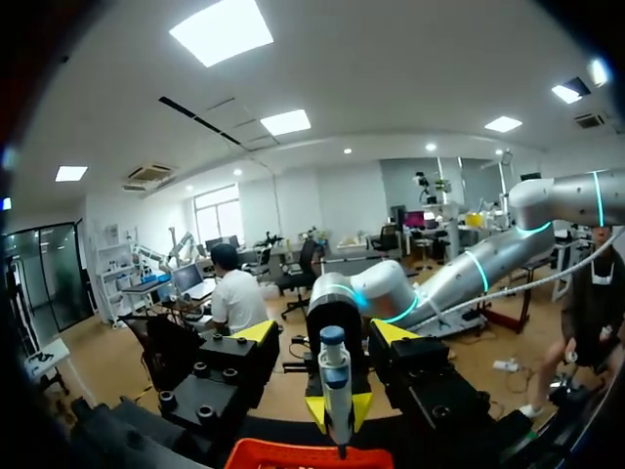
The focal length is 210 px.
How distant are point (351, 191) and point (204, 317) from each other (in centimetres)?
407.0

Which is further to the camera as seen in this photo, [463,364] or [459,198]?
[459,198]

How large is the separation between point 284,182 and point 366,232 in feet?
7.657

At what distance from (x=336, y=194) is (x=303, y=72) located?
3481mm

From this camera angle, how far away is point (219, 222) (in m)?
5.170

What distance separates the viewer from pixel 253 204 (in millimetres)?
4987

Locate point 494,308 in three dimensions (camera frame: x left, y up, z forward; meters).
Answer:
(-2.080, -0.770, 1.774)

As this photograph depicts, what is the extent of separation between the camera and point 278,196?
4.920m

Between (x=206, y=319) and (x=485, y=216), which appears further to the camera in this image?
(x=485, y=216)

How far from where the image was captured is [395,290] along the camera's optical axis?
1.199 ft

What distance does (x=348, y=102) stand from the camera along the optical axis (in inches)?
83.47

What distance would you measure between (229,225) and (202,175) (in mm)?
1854

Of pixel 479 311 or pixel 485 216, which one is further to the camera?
pixel 485 216

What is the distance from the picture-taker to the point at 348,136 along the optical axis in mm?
3122

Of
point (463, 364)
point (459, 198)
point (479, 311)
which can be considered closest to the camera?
point (463, 364)

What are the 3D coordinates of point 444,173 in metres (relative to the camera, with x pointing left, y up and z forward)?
(-3.286, 1.911, 4.645)

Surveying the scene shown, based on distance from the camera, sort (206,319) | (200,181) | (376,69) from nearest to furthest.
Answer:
(376,69) → (206,319) → (200,181)

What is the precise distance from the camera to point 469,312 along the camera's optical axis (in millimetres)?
1714

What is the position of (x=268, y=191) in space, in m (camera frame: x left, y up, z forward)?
(1.351, 1.330, 4.920)

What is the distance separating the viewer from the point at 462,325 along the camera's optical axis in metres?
1.562

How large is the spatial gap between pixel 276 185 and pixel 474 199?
208.10 inches

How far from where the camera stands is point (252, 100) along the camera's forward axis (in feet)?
5.727

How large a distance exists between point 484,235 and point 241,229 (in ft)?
19.117
